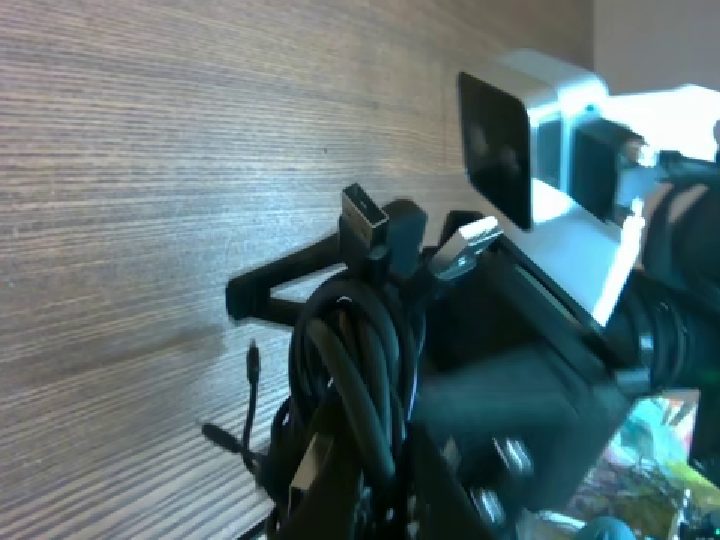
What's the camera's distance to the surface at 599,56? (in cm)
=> I'd estimate 75.6 cm.
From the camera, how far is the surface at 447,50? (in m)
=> Depth: 0.431 m.
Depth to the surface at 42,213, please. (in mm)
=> Estimated at 208 mm.
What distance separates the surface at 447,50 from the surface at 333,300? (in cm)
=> My estimate is 39.3 cm.
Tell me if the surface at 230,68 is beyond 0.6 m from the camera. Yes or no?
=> No
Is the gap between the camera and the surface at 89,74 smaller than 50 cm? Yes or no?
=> Yes
